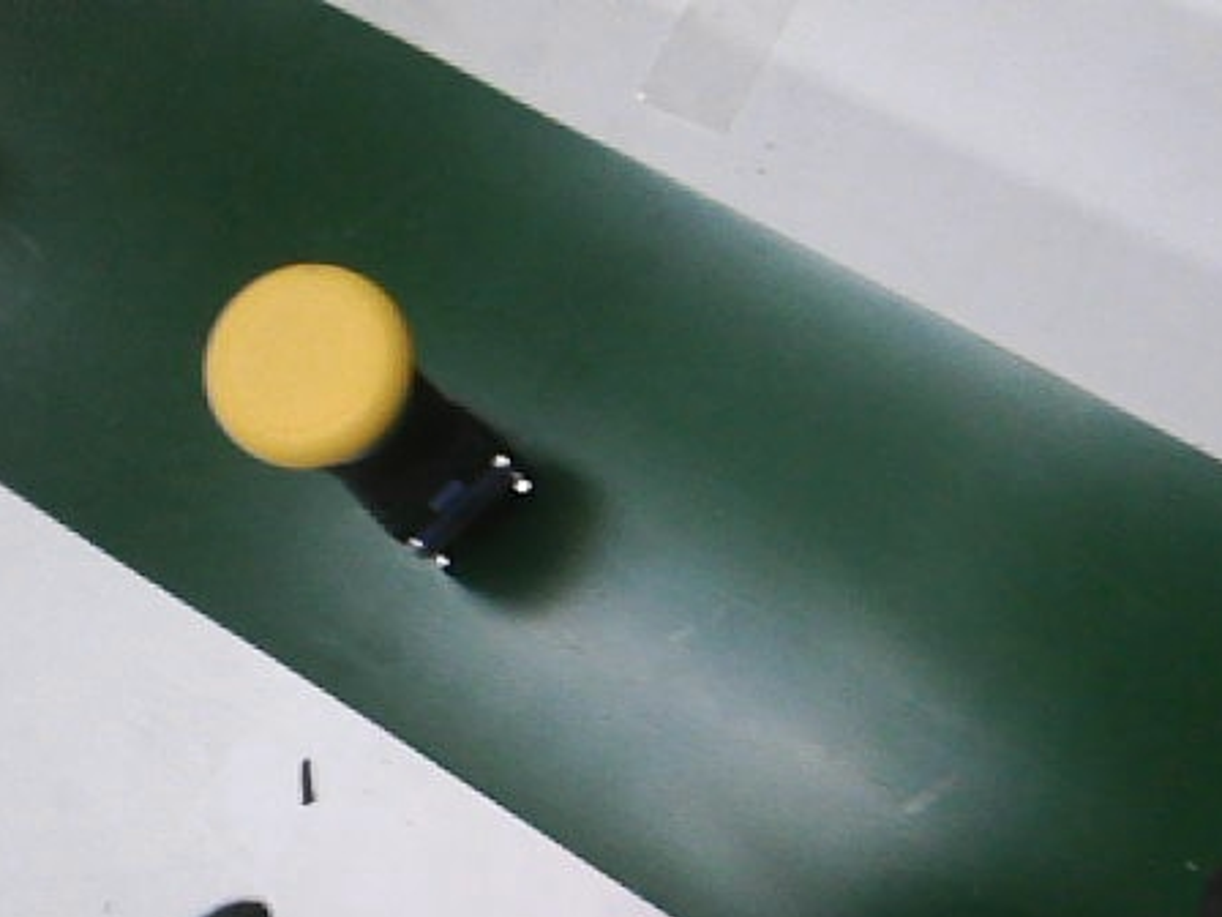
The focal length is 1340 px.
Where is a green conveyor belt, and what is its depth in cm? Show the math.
Pixel: (901, 661)
Edges: (567, 843), (870, 287)
Apparent span = √((870 - 567)² + (843 - 287)²) = 633 px
Actual span ≈ 14.4 cm
Distance from the camera = focal length · actual span / apparent span = 1340 · 14.4 / 633 = 30.5 cm
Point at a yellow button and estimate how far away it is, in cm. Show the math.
Pixel: (312, 342)
Edges: (205, 367), (413, 367)
Apparent span = 413 - 205 = 208 px
Actual span ≈ 3.3 cm
Distance from the camera = focal length · actual span / apparent span = 1340 · 3.3 / 208 = 21.3 cm
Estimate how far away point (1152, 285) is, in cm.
37.6
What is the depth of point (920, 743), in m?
0.291
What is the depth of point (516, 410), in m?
0.317
